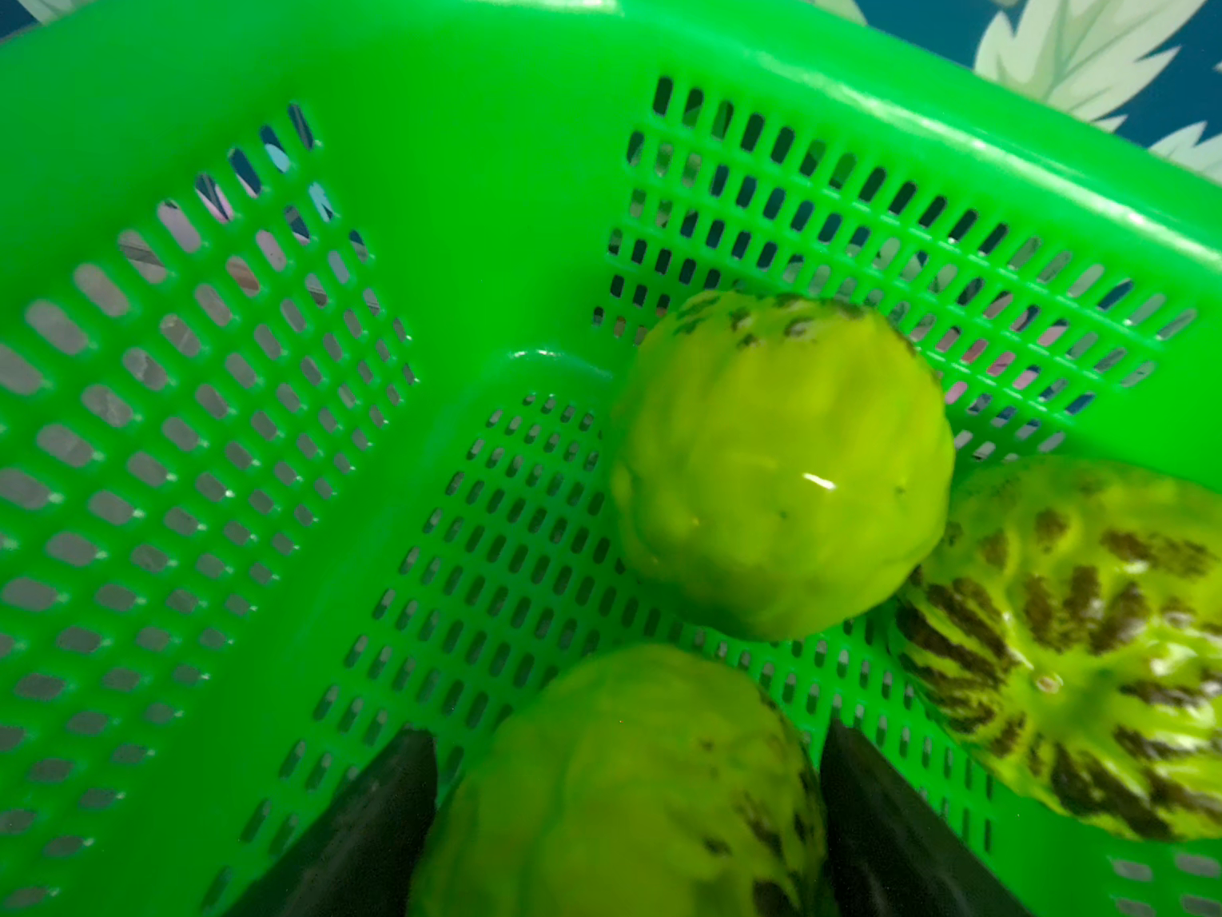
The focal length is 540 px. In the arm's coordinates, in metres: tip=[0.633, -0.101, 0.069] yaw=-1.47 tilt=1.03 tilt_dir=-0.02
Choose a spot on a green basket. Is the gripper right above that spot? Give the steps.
Green basket: at (146, 384)
Where the gripper would land: (638, 755)
Error right in the picture ≈ -0.089 m
Error up in the picture ≈ 0.051 m
Picture right, in the arm's axes = (cos(yaw), sin(yaw)) = (cos(-1.47), sin(-1.47)) = (0.101, -0.995)
Picture up, in the arm's axes = (-sin(yaw), cos(yaw)) = (0.995, 0.101)
Move = error right · picture right + error up · picture up = -0.089 · (0.101, -0.995) + 0.051 · (0.995, 0.101) = (0.042, 0.094) m
Target = tip + move = (0.633, -0.101) + (0.042, 0.094) = (0.675, -0.007) m
Distance to move = √(0.042² + 0.094²) = 0.103 m
Lined up (within 0.02 m)? 0.103 ≥ 0.02, so no
